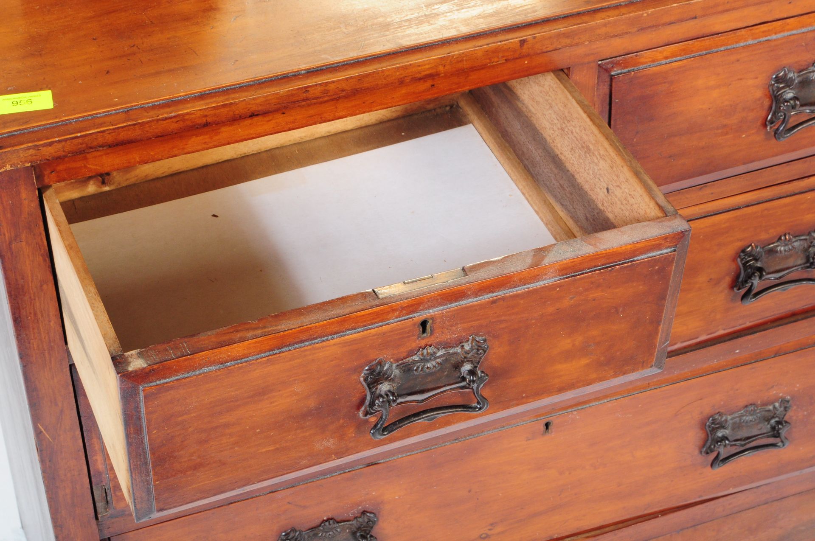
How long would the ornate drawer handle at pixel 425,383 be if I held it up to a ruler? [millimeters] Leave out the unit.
100

